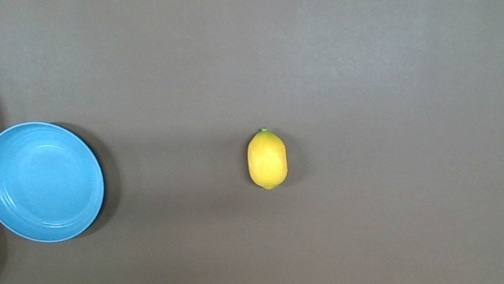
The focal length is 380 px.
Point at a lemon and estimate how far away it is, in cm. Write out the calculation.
Position in the image: (265, 148)
Endpoints: (264, 128), (270, 188)
Span in pixels = √((270 - 264)² + (188 - 128)²) = 60 px
Real span ≈ 9.3 cm
Distance = focal length × real span / span in pixels = 380 × 9.3 / 60 = 58.9 cm
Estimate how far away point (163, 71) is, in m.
0.593
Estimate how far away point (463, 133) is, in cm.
60.1
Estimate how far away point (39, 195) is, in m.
0.623
